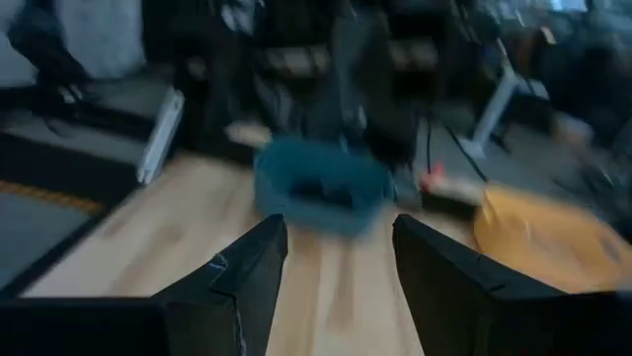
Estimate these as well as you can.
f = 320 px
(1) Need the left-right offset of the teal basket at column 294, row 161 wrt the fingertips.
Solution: 3.9 centimetres left
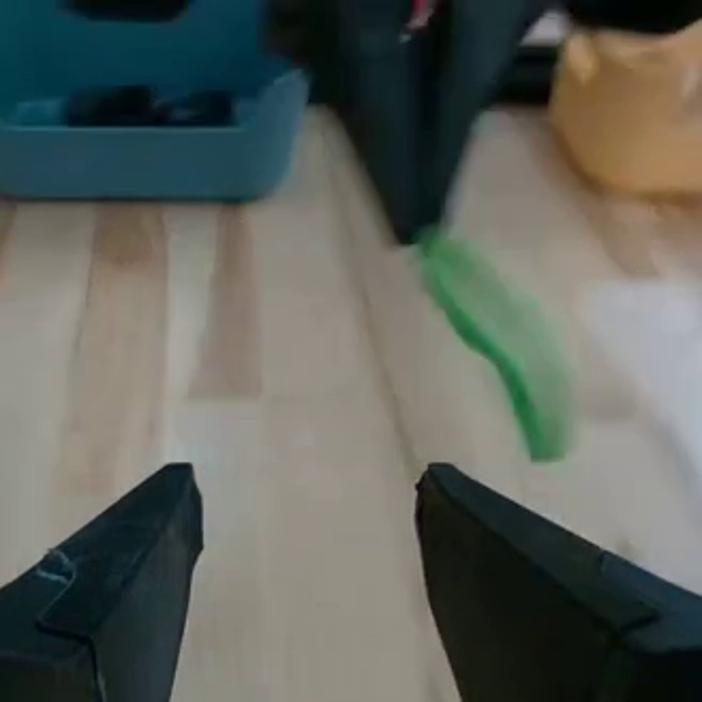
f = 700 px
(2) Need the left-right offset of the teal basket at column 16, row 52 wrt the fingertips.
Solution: 16.3 centimetres left
